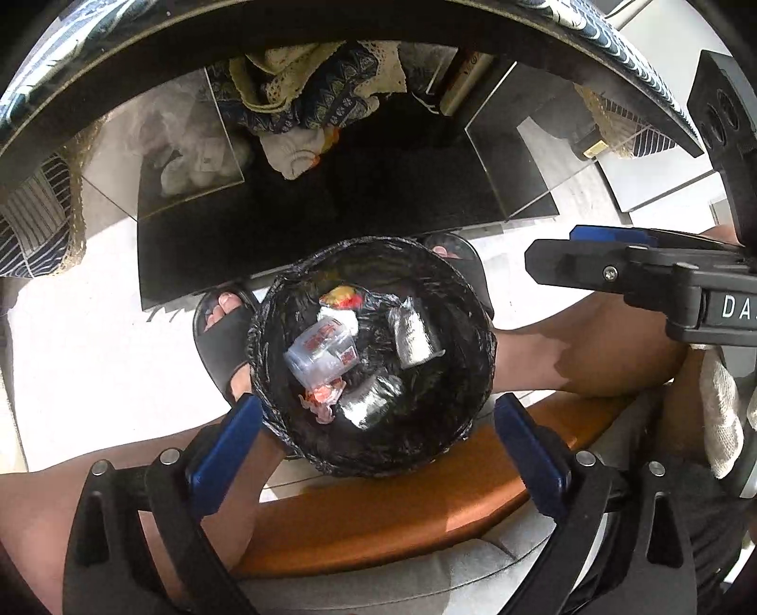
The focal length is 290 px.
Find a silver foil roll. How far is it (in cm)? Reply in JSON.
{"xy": [416, 340], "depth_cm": 38.4}
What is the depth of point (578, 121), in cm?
26.0
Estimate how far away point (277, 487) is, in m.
0.390
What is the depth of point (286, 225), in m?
0.379
